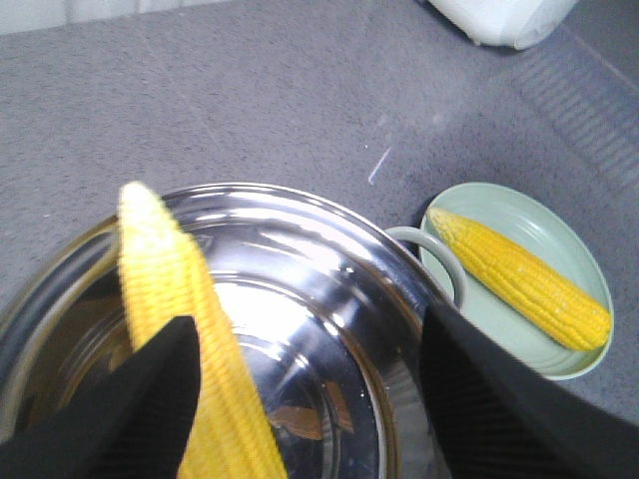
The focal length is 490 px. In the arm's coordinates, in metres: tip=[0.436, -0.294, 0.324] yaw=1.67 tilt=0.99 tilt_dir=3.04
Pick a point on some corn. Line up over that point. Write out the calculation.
Corn: pixel (566, 313)
Going straight down, the gripper lands at: (216, 437)
Gap right in the picture: about 0.304 m
Gap up in the picture: about 0.129 m
Picture right, in the arm's axes = (cos(yaw), sin(yaw)) = (cos(1.67), sin(1.67)) = (-0.099, 0.995)
Picture up, in the arm's axes = (-sin(yaw), cos(yaw)) = (-0.995, -0.099)
Move = gap right * picture right + gap up * picture up = 0.304 * (-0.099, 0.995) + 0.129 * (-0.995, -0.099) = (-0.158, 0.290) m
Target = tip + move = (0.436, -0.294) + (-0.158, 0.290) = (0.278, -0.004) m
Length of the move = sqrt((-0.158)^2 + 0.290^2) = 0.330 m
Lined up before the move (within 0.02 m)? 0.330 >= 0.02, so no
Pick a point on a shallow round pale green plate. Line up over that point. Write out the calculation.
Shallow round pale green plate: pixel (509, 212)
Going straight down, the gripper lands at: (216, 437)
Gap right in the picture: about 0.294 m
Gap up in the picture: about 0.248 m
Picture right, in the arm's axes = (cos(yaw), sin(yaw)) = (cos(1.67), sin(1.67)) = (-0.099, 0.995)
Picture up, in the arm's axes = (-sin(yaw), cos(yaw)) = (-0.995, -0.099)
Move = gap right * picture right + gap up * picture up = 0.294 * (-0.099, 0.995) + 0.248 * (-0.995, -0.099) = (-0.276, 0.268) m
Target = tip + move = (0.436, -0.294) + (-0.276, 0.268) = (0.160, -0.026) m
Length of the move = sqrt((-0.276)^2 + 0.268^2) = 0.385 m
Lined up before the move (within 0.02 m)? 0.385 >= 0.02, so no
